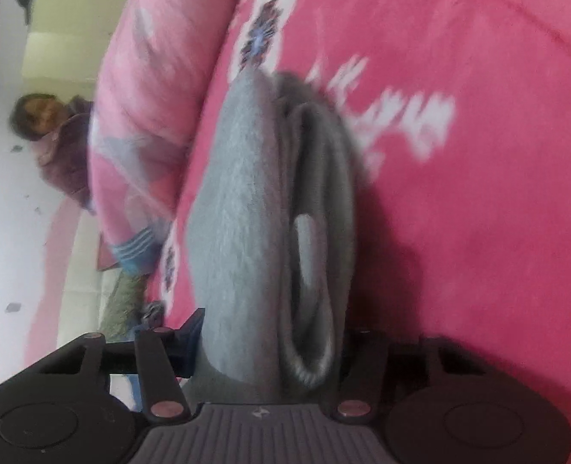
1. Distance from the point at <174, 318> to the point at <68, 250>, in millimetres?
1120
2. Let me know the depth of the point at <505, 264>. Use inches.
3.6
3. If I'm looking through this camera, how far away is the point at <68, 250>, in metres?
1.360
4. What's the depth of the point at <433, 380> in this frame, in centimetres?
6.4
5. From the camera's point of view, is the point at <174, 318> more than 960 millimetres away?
No.
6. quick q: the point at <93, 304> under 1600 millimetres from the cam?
Yes.
